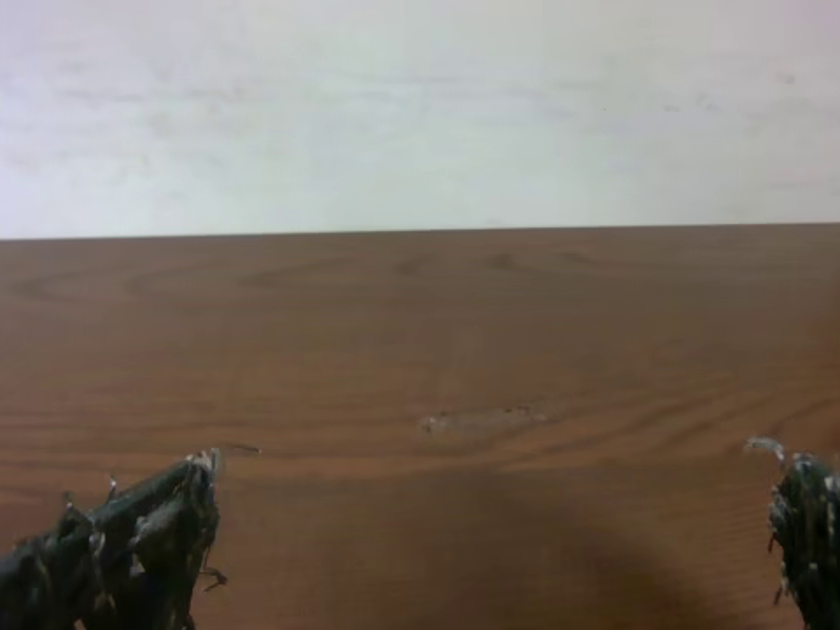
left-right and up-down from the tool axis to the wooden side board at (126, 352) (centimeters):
left 26.7, then down 13.1
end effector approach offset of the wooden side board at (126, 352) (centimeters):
29.8
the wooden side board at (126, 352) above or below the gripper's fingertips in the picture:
above
